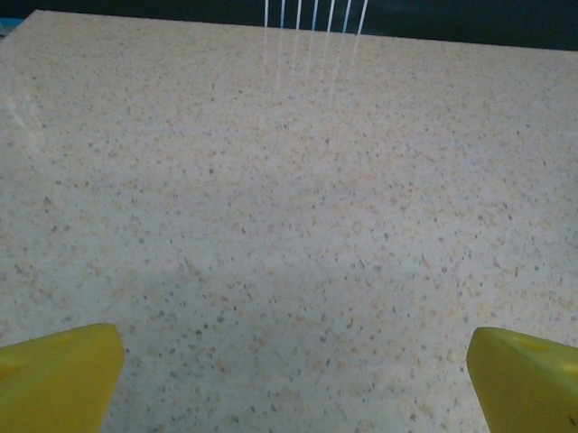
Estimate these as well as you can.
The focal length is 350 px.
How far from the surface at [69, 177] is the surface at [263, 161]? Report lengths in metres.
0.132 m
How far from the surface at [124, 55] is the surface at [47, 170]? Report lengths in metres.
0.165 m
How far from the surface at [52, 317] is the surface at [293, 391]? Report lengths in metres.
0.125 m
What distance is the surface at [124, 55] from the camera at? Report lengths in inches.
13.4 in
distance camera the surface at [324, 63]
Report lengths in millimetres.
360 mm
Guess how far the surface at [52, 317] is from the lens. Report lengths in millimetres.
174 mm
